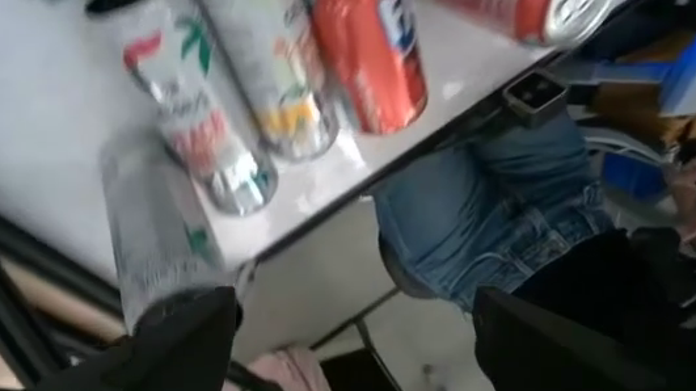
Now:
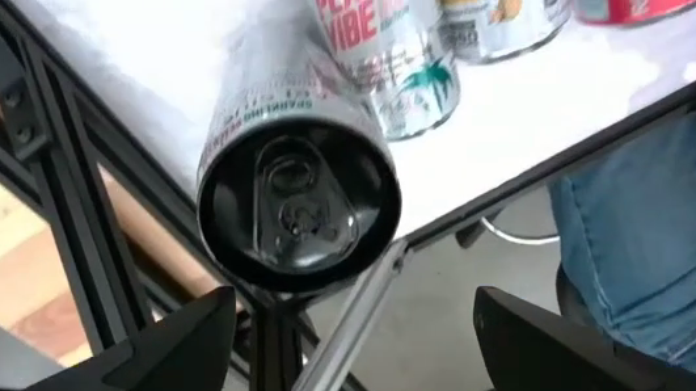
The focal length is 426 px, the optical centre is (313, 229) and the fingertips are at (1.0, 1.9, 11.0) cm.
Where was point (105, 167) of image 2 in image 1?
[10, 262]
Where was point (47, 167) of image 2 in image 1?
out of view
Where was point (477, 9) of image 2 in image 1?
[281, 139]
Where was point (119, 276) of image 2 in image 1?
[37, 335]
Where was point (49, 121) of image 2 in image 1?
out of view
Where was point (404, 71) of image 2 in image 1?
[236, 179]
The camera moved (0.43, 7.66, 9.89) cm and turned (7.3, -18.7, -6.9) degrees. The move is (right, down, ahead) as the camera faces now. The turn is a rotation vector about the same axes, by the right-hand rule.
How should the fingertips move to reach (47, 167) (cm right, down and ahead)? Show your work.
Same point in image 1: out of view, so can't triangulate
Estimated depth ≈ 19.4 cm
Right of the camera = (x - centre x) × depth / focal length = (47 - 313) × 19.4 / 426 = -12.1 cm
Down from the camera = (y - centre y) × depth / focal length = (167 - 229) × 19.4 / 426 = -2.8 cm
From the fingertips = (right, down, depth) - fingertips = (-12.1, -2.8, 19.4) - (1.0, 1.9, 11.0) = (-13.1, -4.7, 8.4) cm
Is that point where the fingertips would close? no
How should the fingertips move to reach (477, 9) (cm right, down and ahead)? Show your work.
Same point in image 1: (281, 139)
Lens distortion: small
Corrected for the turn = (281, 139) rotated by (-7.3, 18.7, 6.9) degrees = (430, 198)
Disparity in y = 198 - 9 = 189 px
Pixels from centre = 198 - 229 = -31 px
Depth = (focal length × move down - pixels from centre × move ahead) / disparity = (426 × 7.66 - (-31) × 9.89) / 189 = (3263.16 - (-306.59)) / 189 = 3569.75 / 189 = 18.9 cm
Right of the camera ≈ 7.4 cm
Down from the camera ≈ -9.9 cm
From the fingertips = (right, down, depth) - fingertips = (7.4, -9.9, 18.9) - (1.0, 1.9, 11.0) = (6.4, -11.8, 7.9) cm
Is that point where the fingertips would close? no
